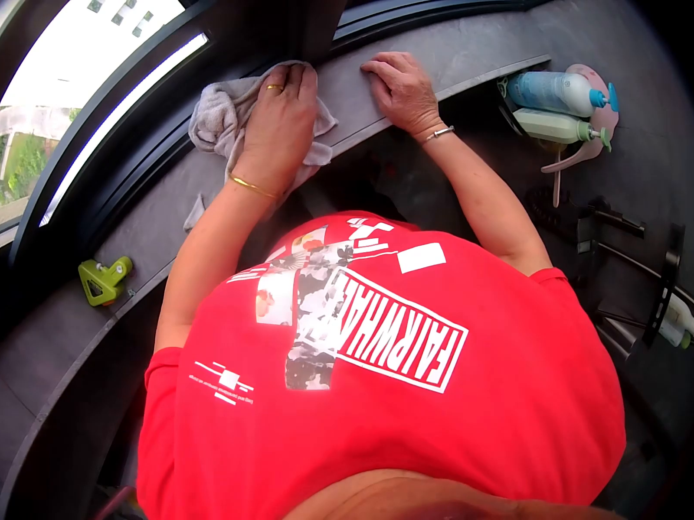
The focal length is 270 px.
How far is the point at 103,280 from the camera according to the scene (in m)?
0.311

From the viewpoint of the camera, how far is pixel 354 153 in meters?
1.136

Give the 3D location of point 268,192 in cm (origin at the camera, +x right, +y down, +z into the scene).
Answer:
(-8.7, -7.7, 28.5)

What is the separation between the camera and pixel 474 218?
0.325 m

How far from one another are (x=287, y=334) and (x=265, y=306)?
0.027 metres

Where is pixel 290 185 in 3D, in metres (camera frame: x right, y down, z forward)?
(-0.076, -0.103, 0.353)

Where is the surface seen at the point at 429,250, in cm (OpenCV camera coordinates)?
(6.5, -0.8, 20.6)

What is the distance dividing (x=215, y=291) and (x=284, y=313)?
7.0 centimetres

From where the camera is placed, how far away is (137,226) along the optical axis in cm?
32.5

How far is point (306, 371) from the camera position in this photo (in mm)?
151

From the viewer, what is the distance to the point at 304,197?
1.218m

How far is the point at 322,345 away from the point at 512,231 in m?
0.260

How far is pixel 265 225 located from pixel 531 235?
46.63 inches

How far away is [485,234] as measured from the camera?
31.8 centimetres

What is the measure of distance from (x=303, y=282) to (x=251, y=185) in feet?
0.464

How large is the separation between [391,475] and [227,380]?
12.5 centimetres

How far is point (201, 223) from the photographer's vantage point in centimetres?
27.0

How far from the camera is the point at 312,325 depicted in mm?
190
